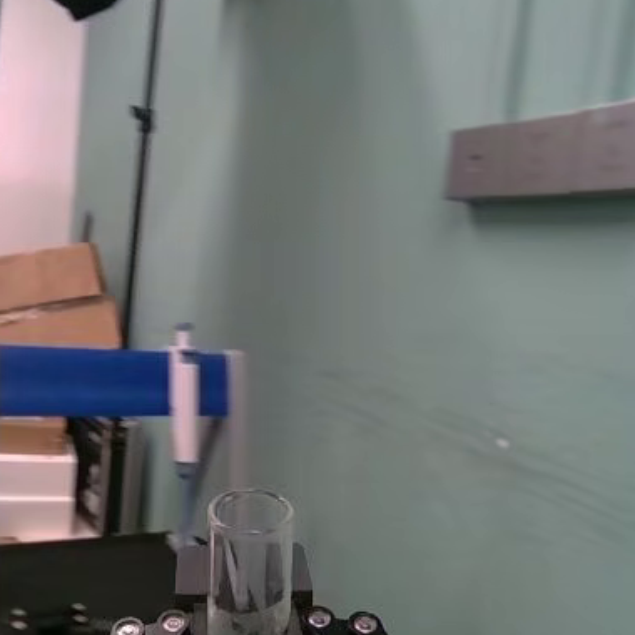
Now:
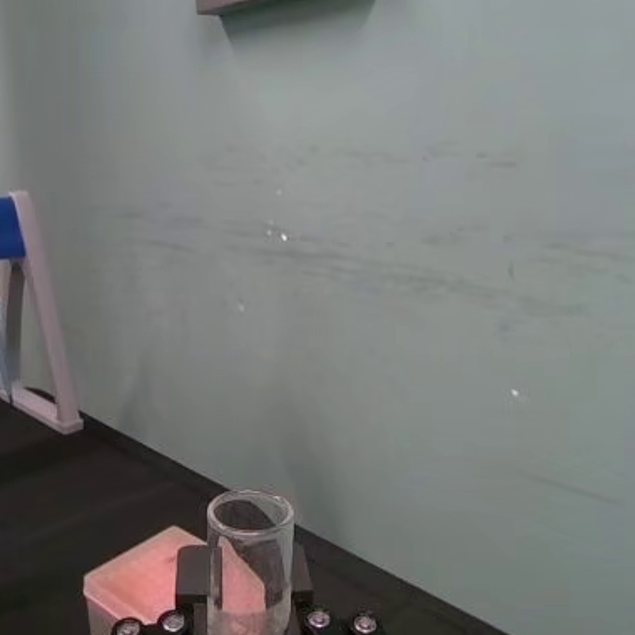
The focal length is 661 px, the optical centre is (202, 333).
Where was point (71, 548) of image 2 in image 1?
out of view
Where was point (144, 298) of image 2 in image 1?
[329, 461]
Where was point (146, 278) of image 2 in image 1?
[335, 442]
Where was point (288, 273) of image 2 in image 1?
[501, 483]
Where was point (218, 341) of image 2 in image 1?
[403, 532]
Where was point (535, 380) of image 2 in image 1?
out of view
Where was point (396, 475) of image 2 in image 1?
out of view
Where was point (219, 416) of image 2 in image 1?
[388, 614]
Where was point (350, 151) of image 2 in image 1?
[602, 372]
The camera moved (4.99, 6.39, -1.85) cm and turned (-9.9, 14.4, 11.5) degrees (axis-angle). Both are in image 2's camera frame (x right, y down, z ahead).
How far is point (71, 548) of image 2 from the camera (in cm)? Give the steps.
Same point in image 1: out of view, so can't triangulate
Depth ≈ 54.8 cm
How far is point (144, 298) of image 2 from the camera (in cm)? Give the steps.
Same point in image 1: (329, 461)
Lens distortion: small
Without the rotation = (329, 461) rotated by (9.9, -14.4, -11.5) degrees = (172, 334)
Shift in y = 334 - 298 = 36 px
Pixels from centre = 334 - 333 = 1 px
Depth = (focal length * move down - pixels from centre * move ahead) / shift = (661 * 6.39 - 1 * (-1.85)) / 36 = (4223.79 - (-1.85)) / 36 = 4225.64 / 36 = 117.4 cm
